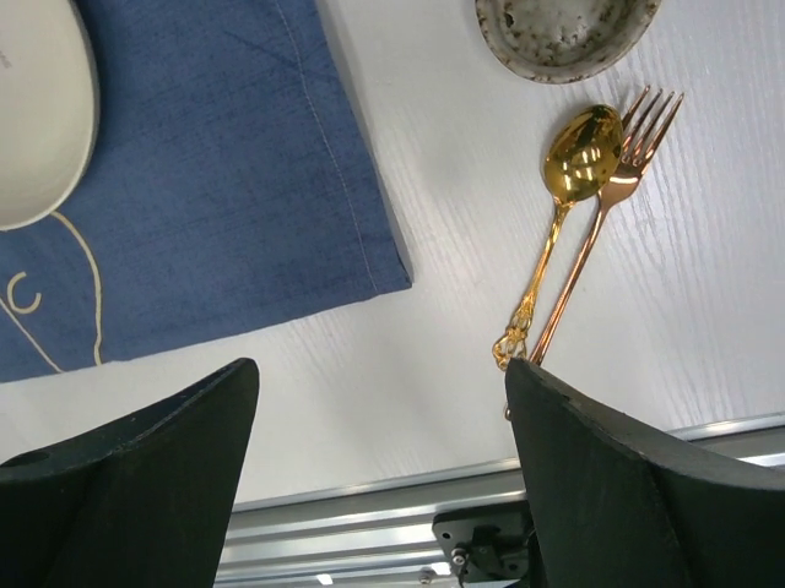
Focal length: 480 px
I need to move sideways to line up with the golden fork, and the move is 127 millimetres right.
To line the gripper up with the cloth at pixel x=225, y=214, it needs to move 102 millimetres left.
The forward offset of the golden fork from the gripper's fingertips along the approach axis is 129 millimetres.
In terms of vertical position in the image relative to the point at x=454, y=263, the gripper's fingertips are further down.
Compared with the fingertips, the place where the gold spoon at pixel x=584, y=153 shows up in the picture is higher.
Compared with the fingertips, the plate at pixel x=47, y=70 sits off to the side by 204 millimetres left.
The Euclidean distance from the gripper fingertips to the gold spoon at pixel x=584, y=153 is 153 millimetres.
